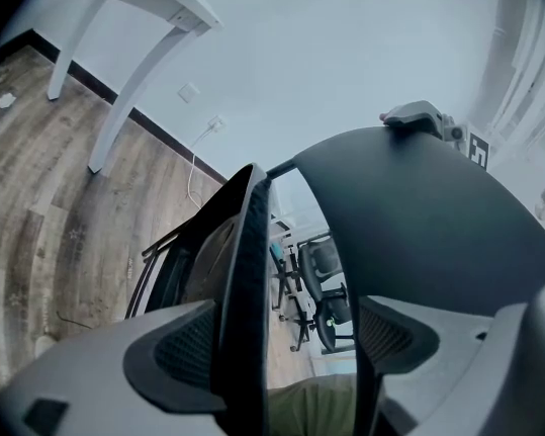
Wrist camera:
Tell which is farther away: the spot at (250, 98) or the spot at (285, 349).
the spot at (285, 349)
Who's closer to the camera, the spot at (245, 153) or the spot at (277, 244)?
the spot at (245, 153)
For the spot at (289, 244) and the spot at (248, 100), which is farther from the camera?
the spot at (289, 244)
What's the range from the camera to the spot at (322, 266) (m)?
1.63 m
